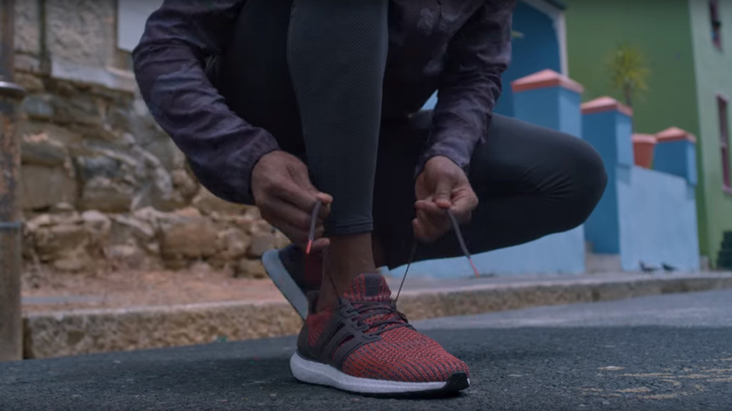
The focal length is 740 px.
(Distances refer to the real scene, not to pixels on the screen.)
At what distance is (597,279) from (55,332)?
3585mm

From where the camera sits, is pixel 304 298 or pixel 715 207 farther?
pixel 715 207

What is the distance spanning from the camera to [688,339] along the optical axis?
189 centimetres

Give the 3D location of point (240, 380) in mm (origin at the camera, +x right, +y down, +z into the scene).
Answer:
(-247, 345, 1447)

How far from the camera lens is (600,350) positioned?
68.2 inches

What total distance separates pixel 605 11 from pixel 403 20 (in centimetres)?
989

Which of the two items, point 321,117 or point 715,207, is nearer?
point 321,117

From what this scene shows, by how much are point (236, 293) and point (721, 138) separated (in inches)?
397

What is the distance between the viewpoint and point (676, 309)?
3.19 meters

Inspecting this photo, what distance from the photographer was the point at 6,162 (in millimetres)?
2156

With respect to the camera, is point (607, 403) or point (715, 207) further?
point (715, 207)

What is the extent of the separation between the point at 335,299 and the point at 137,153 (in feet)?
8.94

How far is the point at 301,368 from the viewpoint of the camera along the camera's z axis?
1363 mm

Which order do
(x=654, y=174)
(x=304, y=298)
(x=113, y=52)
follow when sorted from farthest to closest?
(x=654, y=174) → (x=113, y=52) → (x=304, y=298)

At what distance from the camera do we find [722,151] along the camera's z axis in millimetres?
11398

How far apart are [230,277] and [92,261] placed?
29.8 inches

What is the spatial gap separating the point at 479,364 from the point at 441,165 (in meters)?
0.46

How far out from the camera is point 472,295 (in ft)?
12.1

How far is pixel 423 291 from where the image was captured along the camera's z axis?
349 cm

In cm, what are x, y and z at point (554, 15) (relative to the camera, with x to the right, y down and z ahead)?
(176, -178, 688)

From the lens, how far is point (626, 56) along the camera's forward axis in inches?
384

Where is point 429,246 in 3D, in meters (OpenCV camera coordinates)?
(0.15, 0.10, 1.73)

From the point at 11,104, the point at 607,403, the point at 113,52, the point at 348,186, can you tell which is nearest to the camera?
the point at 607,403
